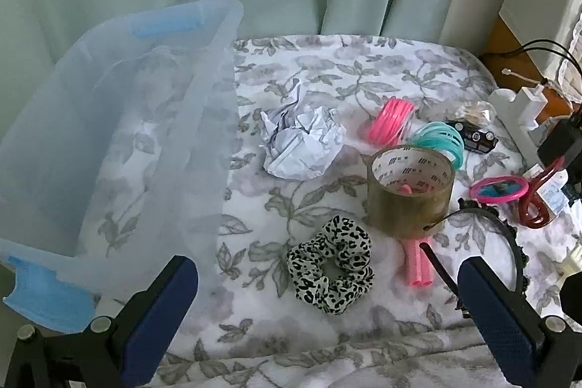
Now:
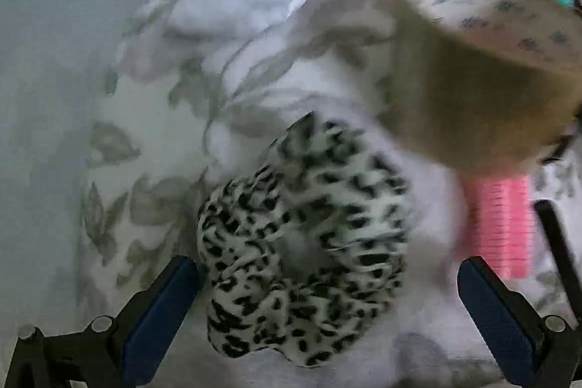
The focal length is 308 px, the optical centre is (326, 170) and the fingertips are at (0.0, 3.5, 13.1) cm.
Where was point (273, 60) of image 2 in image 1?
[315, 192]
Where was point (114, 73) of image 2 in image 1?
[229, 190]
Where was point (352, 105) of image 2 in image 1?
[351, 214]
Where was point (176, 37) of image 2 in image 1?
[265, 176]
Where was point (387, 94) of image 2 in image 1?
[365, 208]
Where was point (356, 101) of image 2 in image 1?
[352, 212]
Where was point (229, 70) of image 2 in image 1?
[295, 196]
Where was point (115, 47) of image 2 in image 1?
[227, 176]
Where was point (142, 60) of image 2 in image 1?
[245, 185]
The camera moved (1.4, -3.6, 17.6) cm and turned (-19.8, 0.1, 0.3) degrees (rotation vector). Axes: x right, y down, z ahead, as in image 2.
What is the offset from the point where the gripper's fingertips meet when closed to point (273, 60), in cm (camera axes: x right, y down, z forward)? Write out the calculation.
Match in image 1: (315, 192)
Lens distortion: too large to triangulate
Estimated depth ~ 14.2 cm
Right of the camera ~ -2.6 cm
Down from the camera ~ -5.3 cm
From the fingertips = (right, down, depth) - fingertips = (-2.6, -5.3, 14.2) - (0.0, 3.5, 13.1) = (-2.6, -8.8, 1.1) cm
Between the fingers? no
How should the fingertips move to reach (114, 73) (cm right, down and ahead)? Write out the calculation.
Match in image 1: (229, 190)
Lens distortion: too large to triangulate
Estimated depth ~ 13.9 cm
Right of the camera ~ -12.1 cm
Down from the camera ~ -5.5 cm
From the fingertips = (right, down, depth) - fingertips = (-12.1, -5.5, 13.9) - (0.0, 3.5, 13.1) = (-12.1, -9.0, 0.8) cm
Between the fingers? no
